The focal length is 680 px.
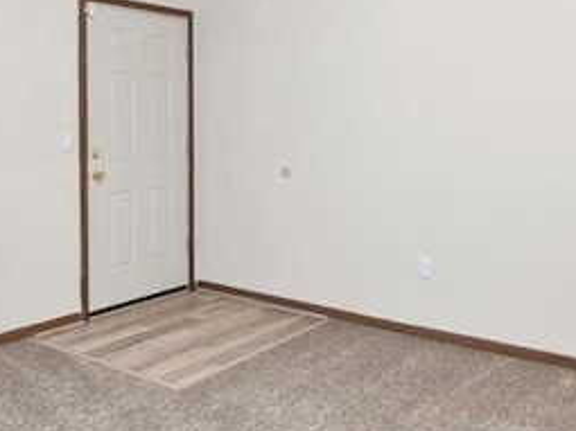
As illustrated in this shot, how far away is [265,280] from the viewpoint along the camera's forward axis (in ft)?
15.8

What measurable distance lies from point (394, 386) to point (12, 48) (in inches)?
109

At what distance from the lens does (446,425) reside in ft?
9.71

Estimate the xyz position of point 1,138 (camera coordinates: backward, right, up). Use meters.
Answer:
(-3.83, -1.65, 0.45)

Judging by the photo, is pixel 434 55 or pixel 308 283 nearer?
pixel 434 55

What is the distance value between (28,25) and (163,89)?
3.72 ft

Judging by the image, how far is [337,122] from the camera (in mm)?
4294

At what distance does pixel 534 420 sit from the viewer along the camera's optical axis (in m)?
3.00

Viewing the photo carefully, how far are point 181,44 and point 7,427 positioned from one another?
115 inches

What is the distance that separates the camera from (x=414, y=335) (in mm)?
4106

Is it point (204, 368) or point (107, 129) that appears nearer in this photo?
point (204, 368)

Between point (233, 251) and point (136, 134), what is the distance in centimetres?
110

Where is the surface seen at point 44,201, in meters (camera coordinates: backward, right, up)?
(-4.10, -1.48, 0.10)

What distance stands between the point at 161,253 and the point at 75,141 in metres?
1.09

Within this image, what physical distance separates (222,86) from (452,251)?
2043 millimetres

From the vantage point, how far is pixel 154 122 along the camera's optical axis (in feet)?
15.6

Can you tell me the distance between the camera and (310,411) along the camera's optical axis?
3082 mm

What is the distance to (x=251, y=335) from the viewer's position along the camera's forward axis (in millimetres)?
4125

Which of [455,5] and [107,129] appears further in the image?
[107,129]

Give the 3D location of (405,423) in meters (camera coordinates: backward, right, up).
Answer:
(-2.98, 0.49, -0.85)

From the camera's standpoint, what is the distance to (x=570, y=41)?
3374 mm
